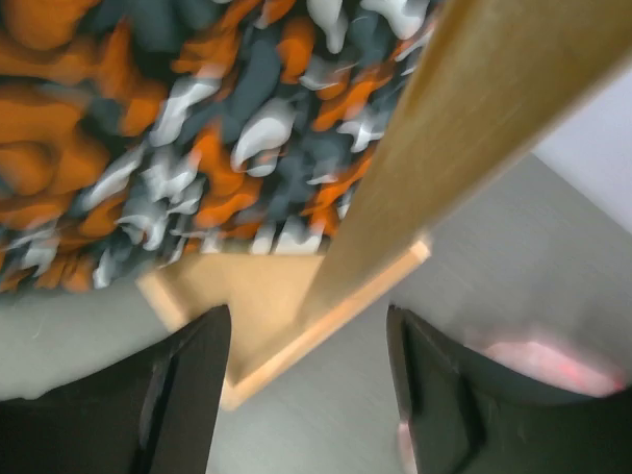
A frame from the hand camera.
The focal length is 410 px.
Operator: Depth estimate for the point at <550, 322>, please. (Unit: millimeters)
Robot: The depth is 441 millimeters.
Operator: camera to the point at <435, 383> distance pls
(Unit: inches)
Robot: About 4.0 inches from the camera.
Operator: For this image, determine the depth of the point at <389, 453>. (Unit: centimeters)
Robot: Maybe 39.1 centimeters.
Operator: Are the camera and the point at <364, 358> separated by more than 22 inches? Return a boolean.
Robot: false
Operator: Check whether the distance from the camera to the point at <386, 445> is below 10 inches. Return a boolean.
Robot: false
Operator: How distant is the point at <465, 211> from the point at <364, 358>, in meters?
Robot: Around 0.200 meters.
